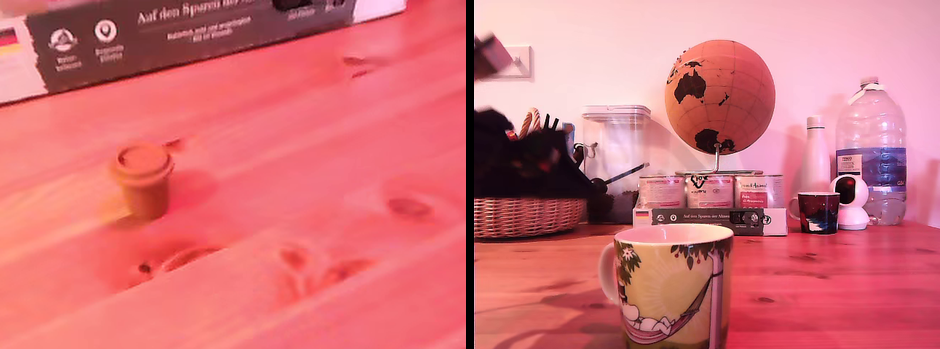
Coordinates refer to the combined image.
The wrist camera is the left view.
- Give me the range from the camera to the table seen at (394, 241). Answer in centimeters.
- 29.9 centimeters
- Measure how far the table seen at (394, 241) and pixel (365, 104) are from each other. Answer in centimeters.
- 12.1 centimeters
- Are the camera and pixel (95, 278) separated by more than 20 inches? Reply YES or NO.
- NO
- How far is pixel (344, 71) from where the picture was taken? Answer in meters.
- 0.425 meters
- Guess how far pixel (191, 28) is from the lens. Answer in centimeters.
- 42.4 centimeters
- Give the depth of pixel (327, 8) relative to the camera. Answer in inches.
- 17.9 inches
